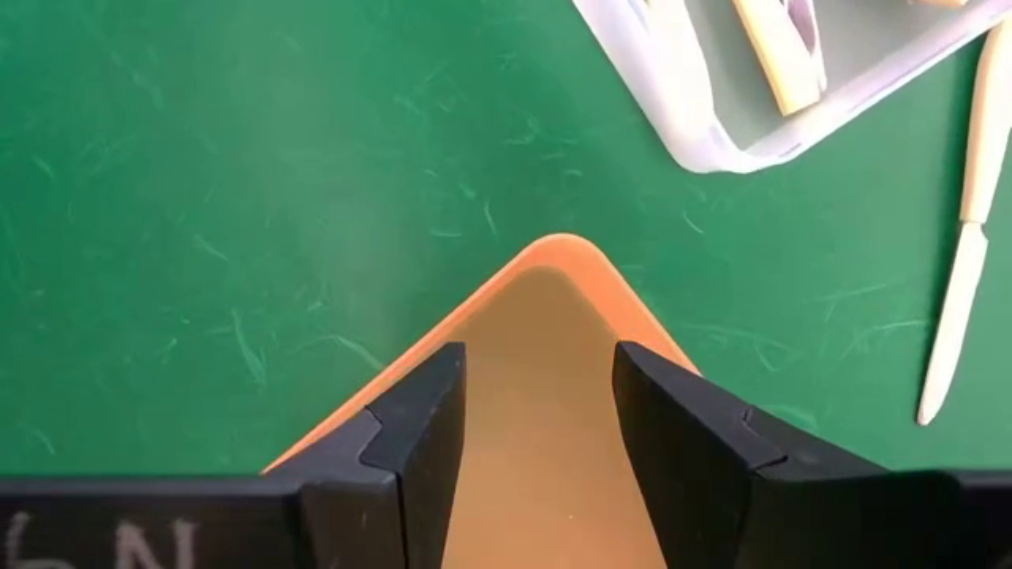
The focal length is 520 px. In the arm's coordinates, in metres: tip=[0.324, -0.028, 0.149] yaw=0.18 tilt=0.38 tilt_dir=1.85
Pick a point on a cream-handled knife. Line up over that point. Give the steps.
Cream-handled knife: at (985, 94)
Where the gripper would land: (536, 327)
Offset right in the picture ≈ 0.224 m
Offset up in the picture ≈ 0.118 m
Picture right, in the arm's axes = (cos(yaw), sin(yaw)) = (cos(0.18), sin(0.18)) = (0.984, 0.179)
Picture up, in the arm's axes = (-sin(yaw), cos(yaw)) = (-0.179, 0.984)
Move = offset right · picture right + offset up · picture up = 0.224 · (0.984, 0.179) + 0.118 · (-0.179, 0.984) = (0.199, 0.156) m
Target = tip + move = (0.324, -0.028) + (0.199, 0.156) = (0.523, 0.128) m
Distance to move = √(0.199² + 0.156²) = 0.253 m
Lined up before the move (within 0.02 m)? 0.253 ≥ 0.02, so no
